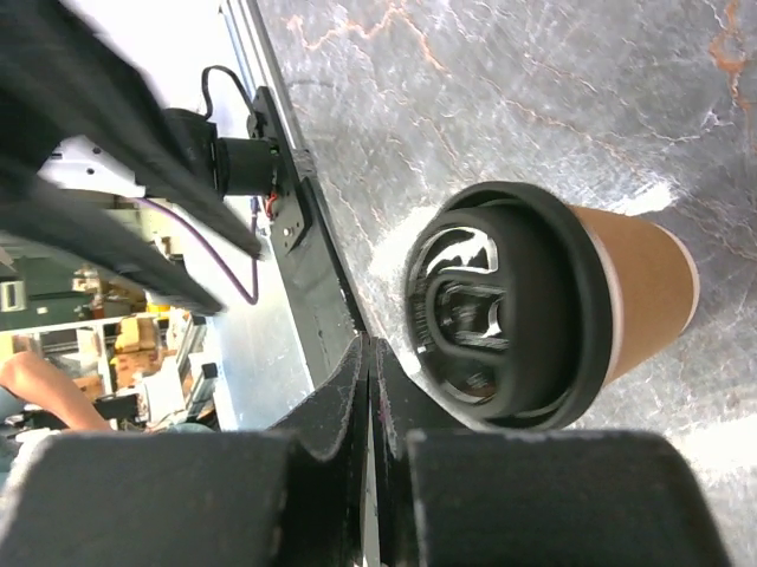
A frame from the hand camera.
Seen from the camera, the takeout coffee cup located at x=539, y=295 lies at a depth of one hundred thirty millimetres.
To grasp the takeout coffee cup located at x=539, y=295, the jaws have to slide right.
